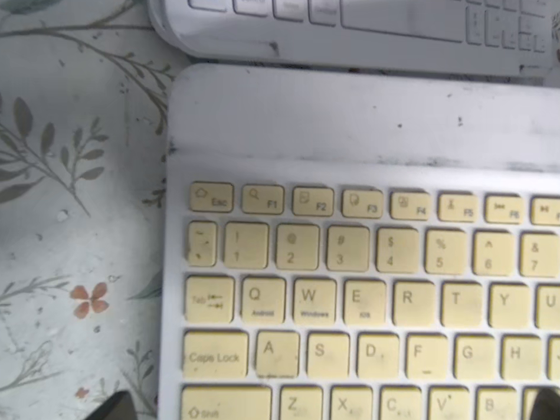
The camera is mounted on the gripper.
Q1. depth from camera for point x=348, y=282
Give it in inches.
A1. 5.0 inches

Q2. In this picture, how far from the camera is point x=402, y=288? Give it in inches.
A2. 5.0 inches

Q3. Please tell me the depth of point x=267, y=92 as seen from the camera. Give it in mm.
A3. 126 millimeters

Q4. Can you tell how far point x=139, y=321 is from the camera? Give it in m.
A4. 0.163 meters

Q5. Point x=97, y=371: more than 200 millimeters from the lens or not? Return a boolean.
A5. false

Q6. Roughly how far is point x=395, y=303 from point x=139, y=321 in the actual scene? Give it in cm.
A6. 9.8 centimeters

